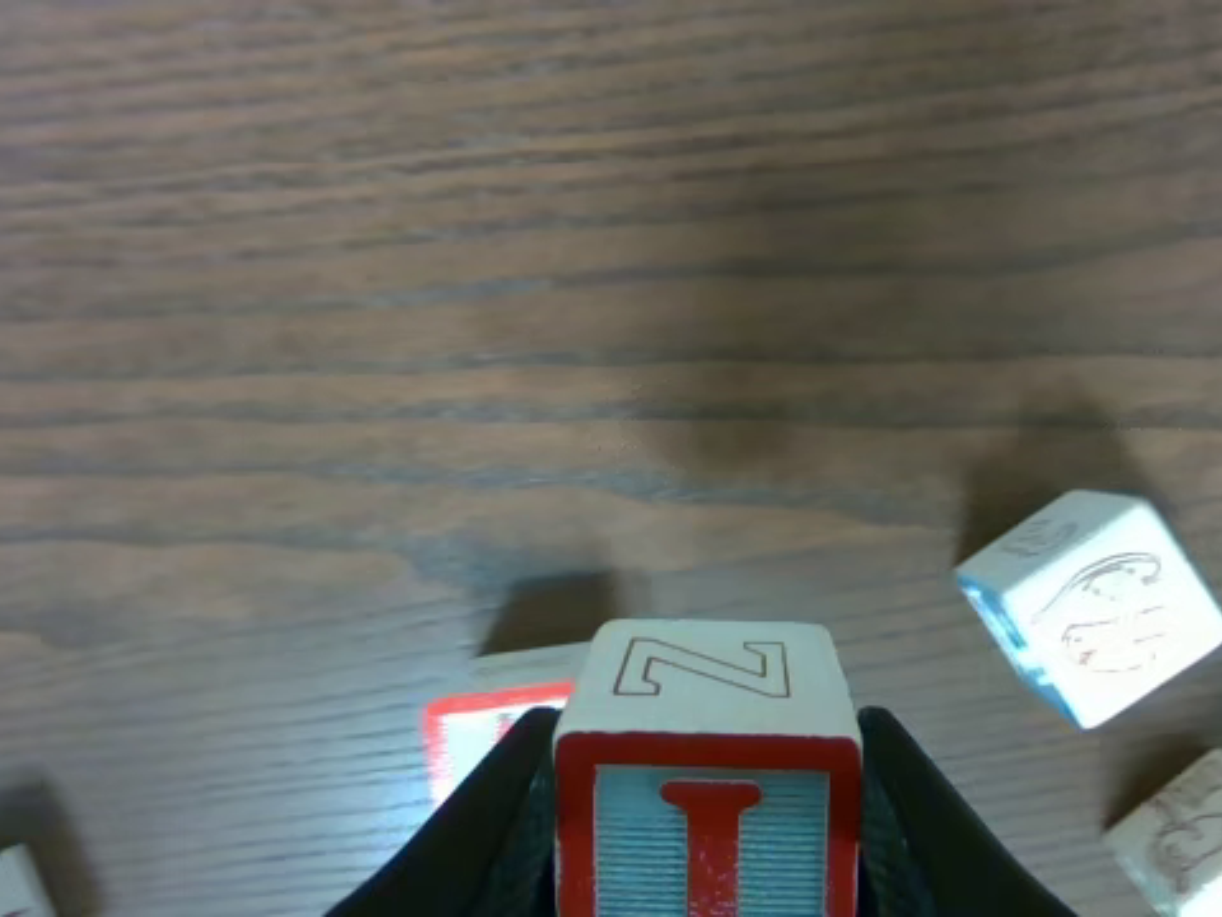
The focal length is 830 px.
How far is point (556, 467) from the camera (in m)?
0.173
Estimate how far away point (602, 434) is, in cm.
17.3
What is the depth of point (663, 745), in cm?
7.8
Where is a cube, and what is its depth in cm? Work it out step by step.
Pixel: (1085, 589)
Endpoints: (1036, 515), (1152, 689)
Size in pixels = sqrt((1152 - 1036)**2 + (689 - 515)**2) = 209 px
True size ~ 3.7 cm
Distance from the camera = focal length * true size / size in pixels = 830 * 3.7 / 209 = 14.7 cm
